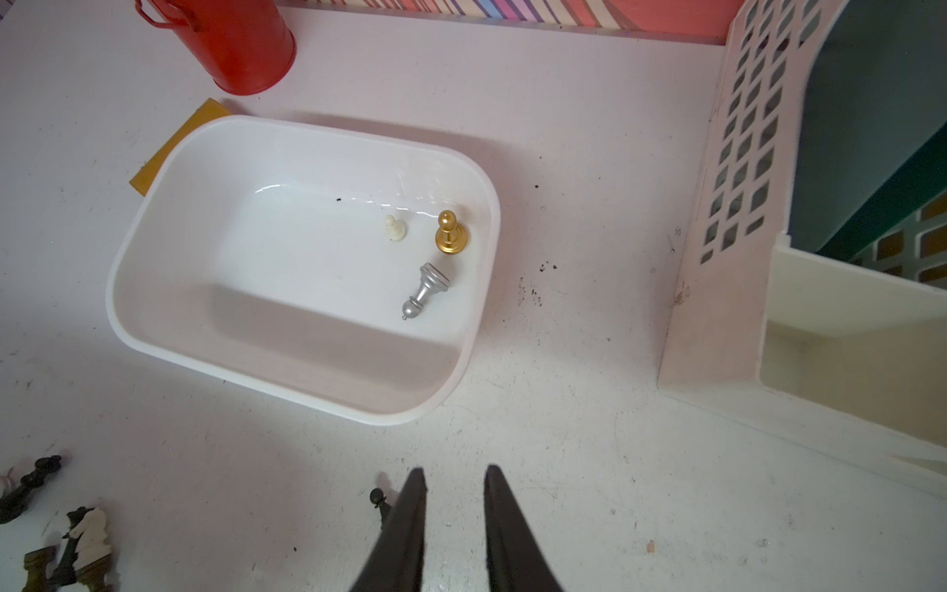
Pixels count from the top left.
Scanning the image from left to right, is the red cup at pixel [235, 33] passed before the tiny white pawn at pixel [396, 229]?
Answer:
yes
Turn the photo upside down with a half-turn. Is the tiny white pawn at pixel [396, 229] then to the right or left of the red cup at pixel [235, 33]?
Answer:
left
